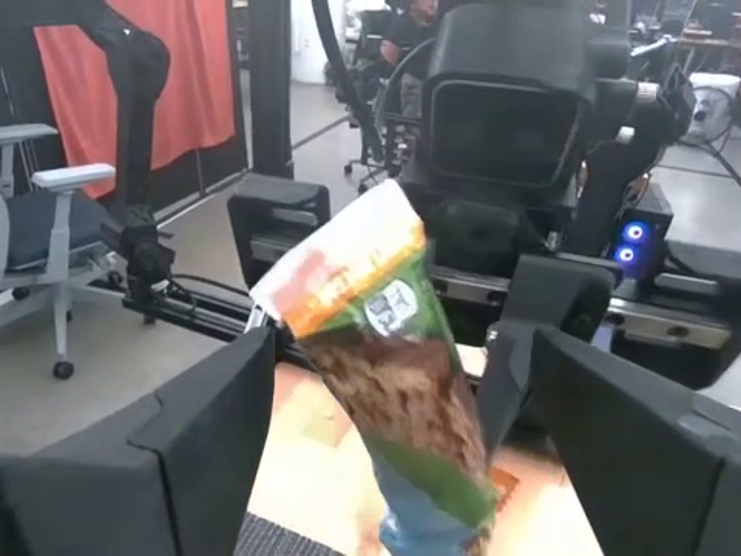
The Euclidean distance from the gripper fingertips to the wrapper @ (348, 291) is 3.0 centimeters.
